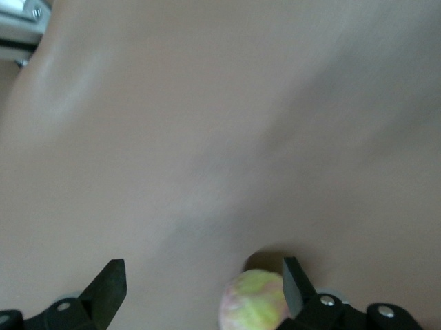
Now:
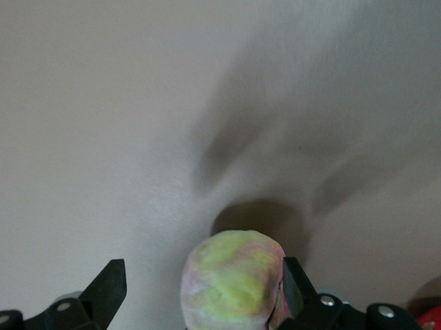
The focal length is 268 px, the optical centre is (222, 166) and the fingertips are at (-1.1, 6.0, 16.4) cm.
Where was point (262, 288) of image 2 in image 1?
[278, 313]
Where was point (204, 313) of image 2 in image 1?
[237, 323]
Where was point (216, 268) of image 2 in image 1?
[249, 295]
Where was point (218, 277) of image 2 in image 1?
[250, 301]
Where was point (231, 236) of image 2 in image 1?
[260, 275]
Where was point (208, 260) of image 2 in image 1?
[244, 289]
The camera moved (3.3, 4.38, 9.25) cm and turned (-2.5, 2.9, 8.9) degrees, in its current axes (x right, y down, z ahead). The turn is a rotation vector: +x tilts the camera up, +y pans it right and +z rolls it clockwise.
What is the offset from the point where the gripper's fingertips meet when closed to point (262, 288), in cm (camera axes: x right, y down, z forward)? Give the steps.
Match in image 1: (278, 313)
Lens distortion: small
With the camera's turn undone = (278, 313) rotated by (2.5, -2.9, -8.9) degrees = (283, 288)
Shift in x = 283 - 262 = 21 px
Pixels from centre = 283 - 222 = 61 px
Depth = (focal length × move right - pixels from centre × move ahead) / shift = (268 × 3.3 - 61 × 9.25) / 21 = (884.4 - 564.25) / 21 = 320.15 / 21 = 15.2 cm
Right of the camera = (x - centre x) × depth / focal length = (262 - 222) × 15.2 / 268 = 2.3 cm
Down from the camera = (y - centre y) × depth / focal length = (288 - 166) × 15.2 / 268 = 6.9 cm
Offset = (right, down, depth) - fingertips = (2.3, 6.9, 15.2) - (-1.1, 6.0, 16.4) = (3.4, 0.9, -1.2) cm
Between the fingers? maybe
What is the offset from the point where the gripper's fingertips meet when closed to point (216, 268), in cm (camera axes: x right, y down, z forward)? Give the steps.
Match in image 1: (249, 295)
Lens distortion: small
With the camera's turn undone = (249, 295) rotated by (2.5, -2.9, -8.9) degrees = (253, 276)
Shift in x = 253 - 216 = 37 px
Pixels from centre = 253 - 222 = 31 px
Depth = (focal length × move right - pixels from centre × move ahead) / shift = (268 × 3.3 - 31 × 9.25) / 37 = (884.4 - 286.75) / 37 = 597.65 / 37 = 16.2 cm
Right of the camera = (x - centre x) × depth / focal length = (216 - 222) × 16.2 / 268 = -0.4 cm
Down from the camera = (y - centre y) × depth / focal length = (268 - 166) × 16.2 / 268 = 6.2 cm
Offset = (right, down, depth) - fingertips = (-0.4, 6.2, 16.2) - (-1.1, 6.0, 16.4) = (0.7, 0.2, -0.2) cm
Between the fingers? yes
